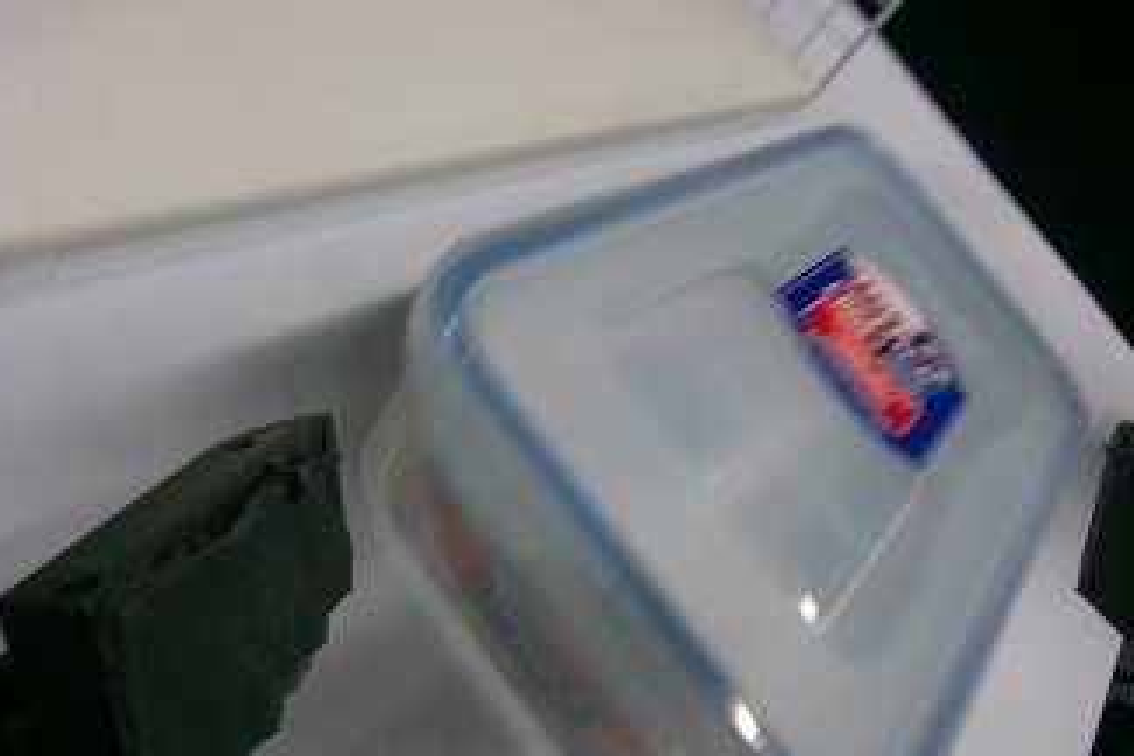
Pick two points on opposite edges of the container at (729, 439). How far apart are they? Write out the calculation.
True size ≈ 12.2 cm
Edge pixels: (556, 214), (948, 743)
Size in pixels = √((948 − 556)² + (743 − 214)²) = 658 px
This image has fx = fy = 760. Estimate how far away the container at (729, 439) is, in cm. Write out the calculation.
Depth = focal length × true size ÷ size in pixels = 760 × 12.2 ÷ 658 = 14.1 cm
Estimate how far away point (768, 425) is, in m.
0.151
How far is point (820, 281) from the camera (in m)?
0.186
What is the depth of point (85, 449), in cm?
14.5
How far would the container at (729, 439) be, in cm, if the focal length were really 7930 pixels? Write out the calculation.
Depth = focal length × true size ÷ size in pixels = 7930 × 12.2 ÷ 658 = 147.0 cm
